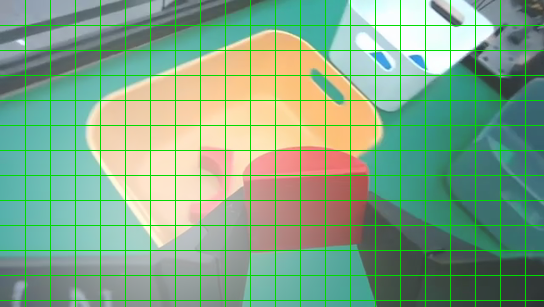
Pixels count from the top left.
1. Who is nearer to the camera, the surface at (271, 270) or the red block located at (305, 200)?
red block located at (305, 200)
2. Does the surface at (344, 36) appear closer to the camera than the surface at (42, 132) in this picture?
No.
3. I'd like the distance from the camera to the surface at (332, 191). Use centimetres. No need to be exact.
9
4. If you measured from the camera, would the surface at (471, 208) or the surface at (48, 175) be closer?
surface at (48, 175)
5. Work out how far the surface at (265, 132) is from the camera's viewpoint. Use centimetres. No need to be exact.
30
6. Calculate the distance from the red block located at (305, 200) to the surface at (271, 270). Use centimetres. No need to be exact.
17
